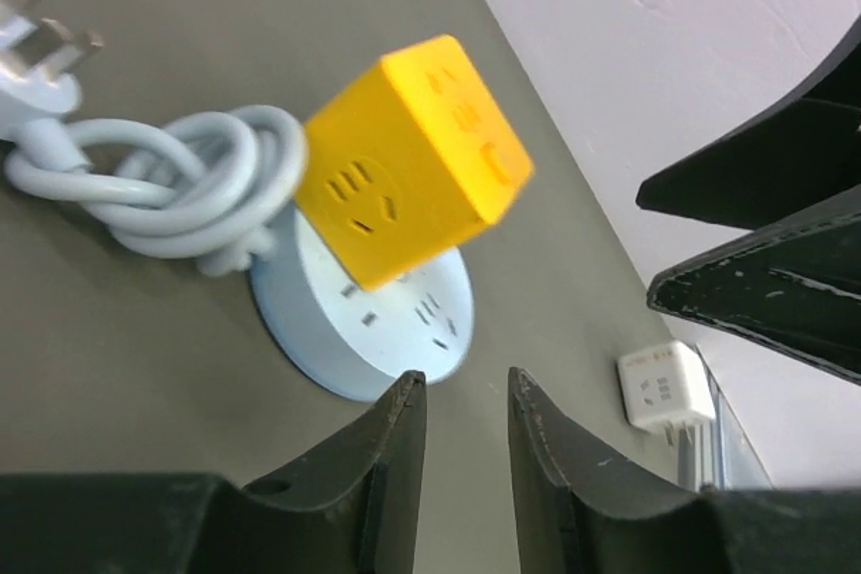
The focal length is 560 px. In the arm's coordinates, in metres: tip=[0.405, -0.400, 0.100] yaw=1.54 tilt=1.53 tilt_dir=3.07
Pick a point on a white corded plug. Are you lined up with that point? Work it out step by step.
White corded plug: at (203, 184)
Where the gripper would land if lowered straight down: (287, 454)
Offset right in the image ≈ -0.069 m
Offset up in the image ≈ 0.050 m
Image right, in the arm's axes = (cos(yaw), sin(yaw)) = (cos(1.54), sin(1.54)) = (0.031, 1.000)
Image up, in the arm's axes = (-sin(yaw), cos(yaw)) = (-1.000, 0.031)
Move = offset right × image right + offset up × image up = -0.069 × (0.031, 1.000) + 0.050 × (-1.000, 0.031) = (-0.052, -0.067) m
New position = tip + move = (0.405, -0.400) + (-0.052, -0.067) = (0.353, -0.467) m
Distance to move = √((-0.052)² + (-0.067)²) = 0.085 m
Lined up (within 0.02 m)? 0.085 ≥ 0.02, so no
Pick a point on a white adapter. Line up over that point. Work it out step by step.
White adapter: at (663, 379)
Where the gripper would land if lowered straight down: (287, 454)
Offset right in the image ≈ 0.296 m
Offset up in the image ≈ 0.145 m
Image right, in the arm's axes = (cos(yaw), sin(yaw)) = (cos(1.54), sin(1.54)) = (0.031, 1.000)
Image up, in the arm's axes = (-sin(yaw), cos(yaw)) = (-1.000, 0.031)
Move = offset right × image right + offset up × image up = 0.296 × (0.031, 1.000) + 0.145 × (-1.000, 0.031) = (-0.136, 0.300) m
New position = tip + move = (0.405, -0.400) + (-0.136, 0.300) = (0.269, -0.100) m
Distance to move = √((-0.136)² + 0.300²) = 0.329 m
Lined up before moving (within 0.02 m)? 0.329 ≥ 0.02, so no
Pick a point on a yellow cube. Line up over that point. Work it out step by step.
Yellow cube: at (420, 163)
Where the gripper would land if lowered straight down: (287, 454)
Offset right in the image ≈ -0.025 m, ignoring height (the point only appears right of the landing spot because of the viewpoint)
Offset up in the image ≈ 0.064 m
Image right, in the arm's axes = (cos(yaw), sin(yaw)) = (cos(1.54), sin(1.54)) = (0.031, 1.000)
Image up, in the arm's axes = (-sin(yaw), cos(yaw)) = (-1.000, 0.031)
Move = offset right × image right + offset up × image up = -0.025 × (0.031, 1.000) + 0.064 × (-1.000, 0.031) = (-0.065, -0.023) m
New position = tip + move = (0.405, -0.400) + (-0.065, -0.023) = (0.340, -0.423) m
Distance to move = √((-0.065)² + (-0.023)²) = 0.069 m
Lined up before moving (within 0.02 m)? 0.069 ≥ 0.02, so no
